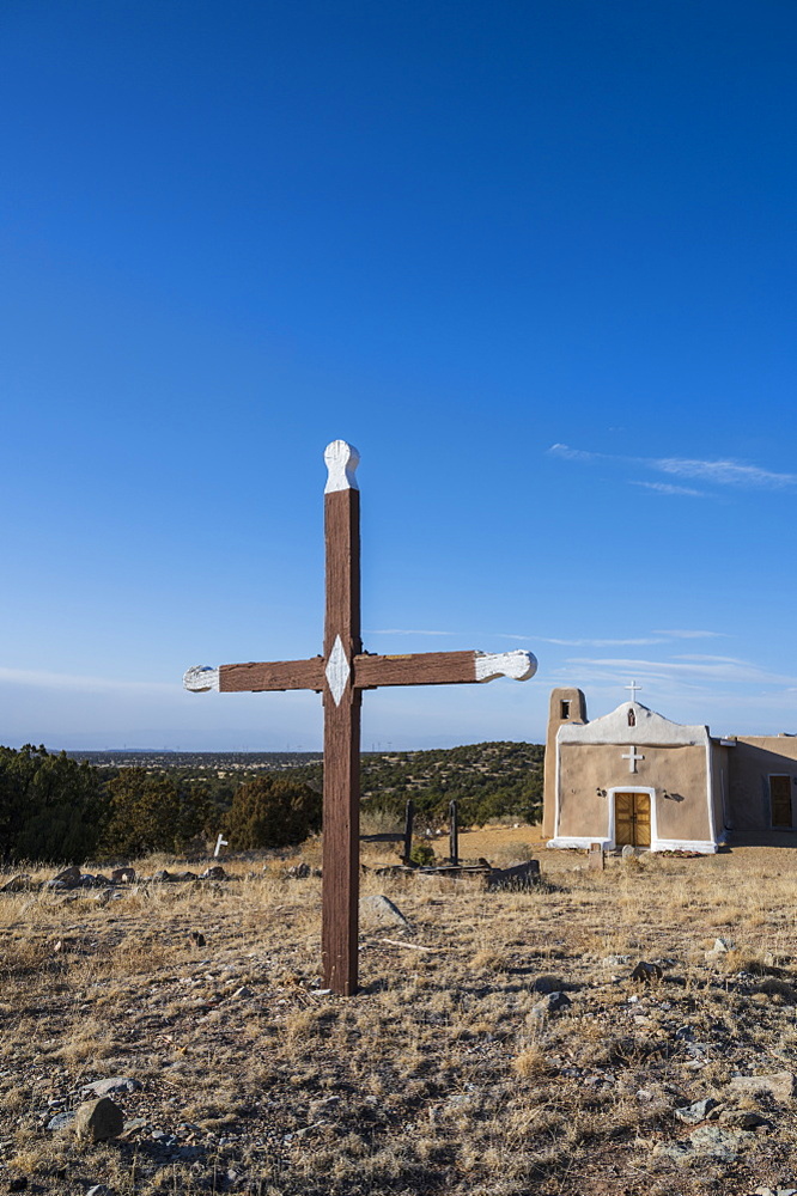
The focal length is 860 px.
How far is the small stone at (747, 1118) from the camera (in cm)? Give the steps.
Opposite edges: (718, 1116), (771, 1123)
True span ≈ 27.5 cm
Span in pixels = sqrt((771 - 718)^2 + (1123 - 1116)^2) = 53 px
Depth = focal length * true span / span in pixels = 860 * 27.5 / 53 = 446.2 cm
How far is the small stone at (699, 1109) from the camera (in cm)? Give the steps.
Opposite edges: (677, 1119), (718, 1104)
True span ≈ 23.0 cm
Span in pixels = sqrt((718 - 677)^2 + (1119 - 1104)^2) = 44 px
Depth = focal length * true span / span in pixels = 860 * 23.0 / 44 = 449.5 cm
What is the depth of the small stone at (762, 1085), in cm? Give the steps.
Opposite edges: (729, 1090), (796, 1083)
True span ≈ 38.2 cm
Span in pixels = sqrt((796 - 729)^2 + (1090 - 1083)^2) = 67 px
Depth = focal length * true span / span in pixels = 860 * 38.2 / 67 = 490.3 cm
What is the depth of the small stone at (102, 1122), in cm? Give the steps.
Opposite edges: (74, 1119), (123, 1119)
True span ≈ 23.9 cm
Span in pixels = 123 - 74 = 49 px
Depth = focal length * true span / span in pixels = 860 * 23.9 / 49 = 419.5 cm
